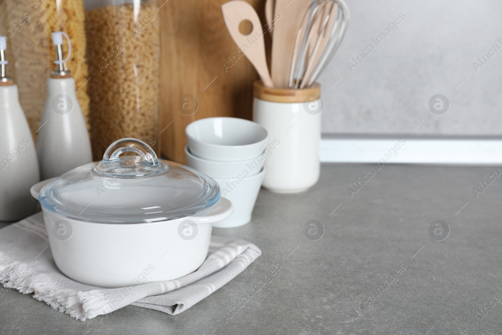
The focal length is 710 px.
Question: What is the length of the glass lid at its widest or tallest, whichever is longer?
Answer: My estimate is 0.21 m.

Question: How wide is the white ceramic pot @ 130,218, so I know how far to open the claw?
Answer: I'd say 0.21 m.

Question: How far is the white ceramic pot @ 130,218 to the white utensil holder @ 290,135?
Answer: About 0.40 m.

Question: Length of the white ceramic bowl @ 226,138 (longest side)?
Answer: It's about 0.12 m long.

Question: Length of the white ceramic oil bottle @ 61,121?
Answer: It's 0.20 m long.

